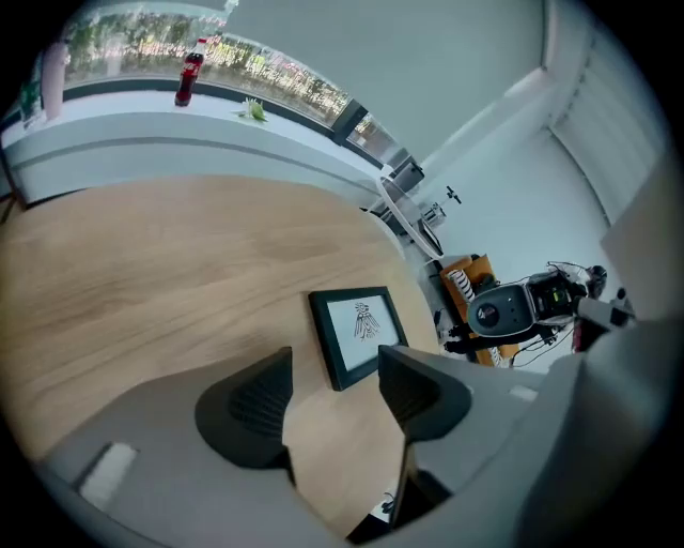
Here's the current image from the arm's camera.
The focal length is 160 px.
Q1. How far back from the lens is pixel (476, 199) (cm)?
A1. Estimated at 177.1 centimeters.

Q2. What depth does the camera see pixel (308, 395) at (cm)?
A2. Around 13.6 centimeters.

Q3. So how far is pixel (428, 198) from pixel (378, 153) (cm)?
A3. Looks like 79.7 centimeters.

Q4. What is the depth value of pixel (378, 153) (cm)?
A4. About 137.9 centimeters from the camera.

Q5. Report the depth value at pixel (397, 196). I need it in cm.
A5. Maybe 115.3 centimeters.

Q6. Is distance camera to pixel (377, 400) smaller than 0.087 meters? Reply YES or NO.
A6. NO

